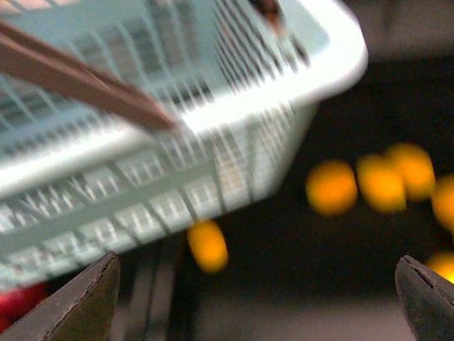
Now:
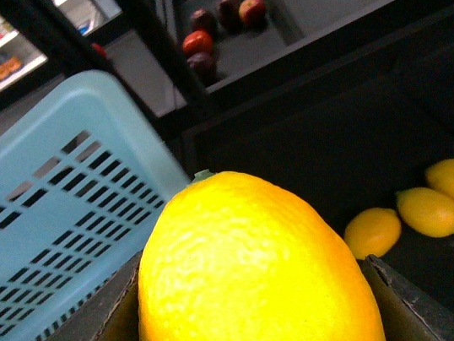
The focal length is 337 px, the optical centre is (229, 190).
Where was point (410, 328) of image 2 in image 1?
on the gripper
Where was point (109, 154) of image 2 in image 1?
out of view
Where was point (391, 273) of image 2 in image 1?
on the gripper
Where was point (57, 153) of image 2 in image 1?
out of view
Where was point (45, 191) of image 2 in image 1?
out of view
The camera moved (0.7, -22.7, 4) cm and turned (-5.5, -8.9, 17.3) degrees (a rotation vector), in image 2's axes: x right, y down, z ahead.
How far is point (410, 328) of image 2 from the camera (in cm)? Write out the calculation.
Match in image 1: it moves with the camera, so can't triangulate
Depth ≈ 7.5 cm
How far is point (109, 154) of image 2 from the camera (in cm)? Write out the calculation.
Match in image 1: out of view, so can't triangulate
Depth ≈ 29.9 cm
